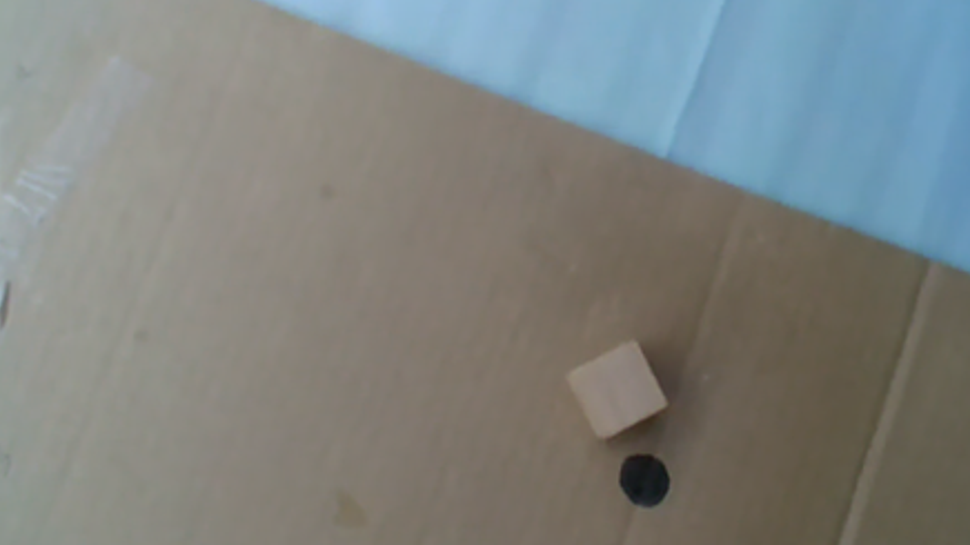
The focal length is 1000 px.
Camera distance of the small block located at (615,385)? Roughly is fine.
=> Roughly 39 cm
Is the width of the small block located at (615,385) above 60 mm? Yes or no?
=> No
